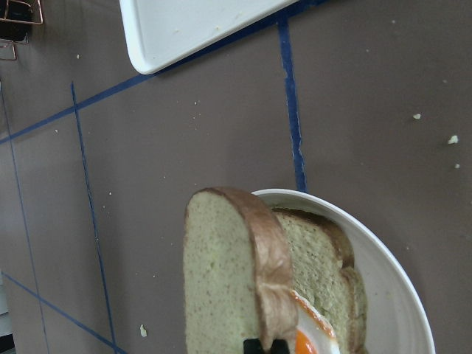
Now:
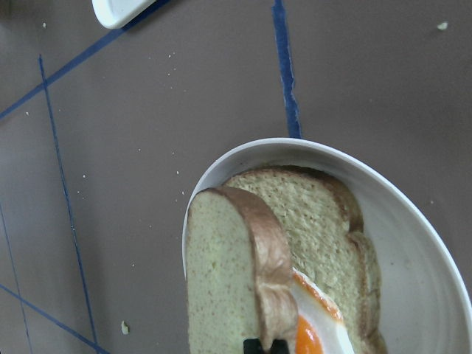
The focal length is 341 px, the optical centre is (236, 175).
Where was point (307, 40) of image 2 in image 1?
[313, 110]
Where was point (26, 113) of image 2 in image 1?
[56, 130]
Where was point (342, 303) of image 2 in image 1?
[335, 324]
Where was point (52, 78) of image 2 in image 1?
[83, 104]
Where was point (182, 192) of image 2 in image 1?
hidden
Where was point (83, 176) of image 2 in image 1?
[109, 193]
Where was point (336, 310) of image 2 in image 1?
[331, 330]
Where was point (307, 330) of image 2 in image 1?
[306, 344]
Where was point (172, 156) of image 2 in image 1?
[194, 187]
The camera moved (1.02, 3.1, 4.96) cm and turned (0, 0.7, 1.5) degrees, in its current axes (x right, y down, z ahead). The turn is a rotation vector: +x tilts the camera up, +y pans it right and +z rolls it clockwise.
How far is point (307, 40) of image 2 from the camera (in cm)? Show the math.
Same point in image 1: (313, 110)
Lens distortion: small
With the camera's turn undone = (313, 110) rotated by (0, -0.7, -1.5) degrees = (307, 108)
Parallax in y = 108 − 40 = 68 px
Pixels from centre = 108 − 175 = -67 px
Depth = (focal length × move down − pixels from centre × move ahead) / parallax = (341 × 3.1 − (-67) × 4.96) / 68 = (1057.1 − (-332.32)) / 68 = 1389.42 / 68 = 20.4 cm
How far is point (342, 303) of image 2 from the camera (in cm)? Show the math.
Same point in image 1: (335, 324)
Lens distortion: small
With the camera's turn undone = (335, 324) rotated by (0, -0.7, -1.5) degrees = (334, 321)
Parallax in y = 321 − 303 = 18 px
Pixels from centre = 321 − 175 = 146 px
Depth = (focal length × move down − pixels from centre × move ahead) / parallax = (341 × 3.1 − 146 × 4.96) / 18 = (1057.1 − 724.16) / 18 = 332.94 / 18 = 18.5 cm
